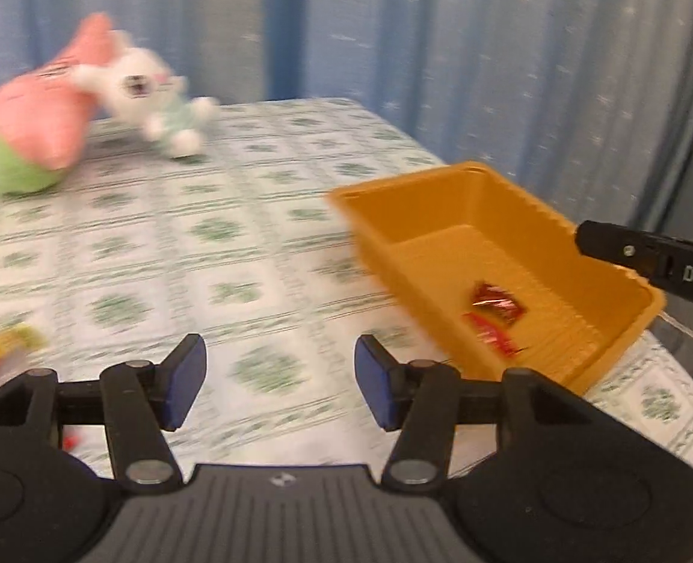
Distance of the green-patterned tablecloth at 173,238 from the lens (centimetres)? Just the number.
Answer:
40.5
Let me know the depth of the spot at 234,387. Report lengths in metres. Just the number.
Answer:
0.297
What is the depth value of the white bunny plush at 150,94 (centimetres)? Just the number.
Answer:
45.5
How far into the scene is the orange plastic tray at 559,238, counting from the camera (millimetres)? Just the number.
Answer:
409
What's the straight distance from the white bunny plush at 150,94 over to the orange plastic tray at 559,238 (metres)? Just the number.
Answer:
0.476
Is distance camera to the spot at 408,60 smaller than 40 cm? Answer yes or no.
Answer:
no
